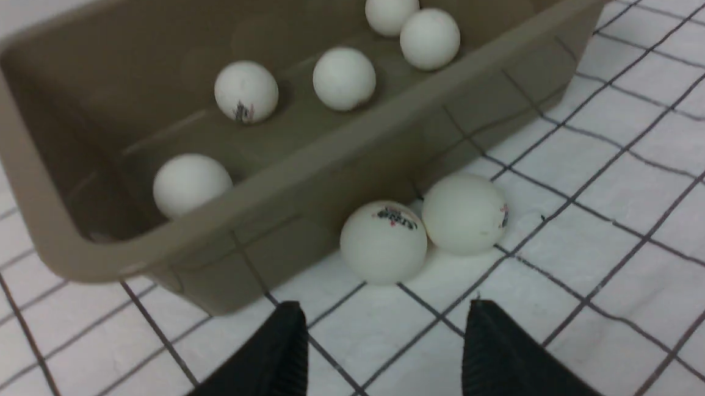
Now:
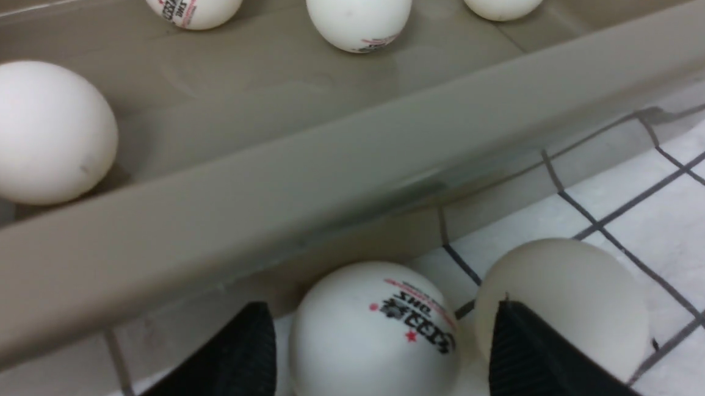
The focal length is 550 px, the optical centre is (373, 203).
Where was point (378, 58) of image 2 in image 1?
[365, 110]
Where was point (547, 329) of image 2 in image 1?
on the gripper
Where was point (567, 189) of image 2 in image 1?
[487, 152]
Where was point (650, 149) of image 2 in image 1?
[537, 118]
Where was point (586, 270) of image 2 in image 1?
[477, 180]
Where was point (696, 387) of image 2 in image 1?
[568, 232]
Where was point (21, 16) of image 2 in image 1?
[157, 142]
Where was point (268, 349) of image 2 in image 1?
on the gripper
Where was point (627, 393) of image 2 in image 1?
on the gripper
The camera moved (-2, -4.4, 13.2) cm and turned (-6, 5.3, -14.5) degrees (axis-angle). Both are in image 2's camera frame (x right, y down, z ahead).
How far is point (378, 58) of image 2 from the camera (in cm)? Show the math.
Same point in image 1: (365, 110)
Lens distortion: small
Without the rotation = (365, 110) rotated by (6, -5.3, 14.5) degrees = (345, 44)
Disparity in x = 345 - 378 = -33 px
Pixels from centre = 345 - 373 = -28 px
Depth = (focal length * move right - pixels from centre * move ahead) / disparity = (550 * (-2) - (-28) * 13.2) / (-33) = (-1100 - (-369.6)) / (-33) = -730.4 / (-33) = 22.1 cm
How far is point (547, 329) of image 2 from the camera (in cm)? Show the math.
Same point in image 1: it moves with the camera, so can't triangulate
Depth by eye ≈ 10.0 cm
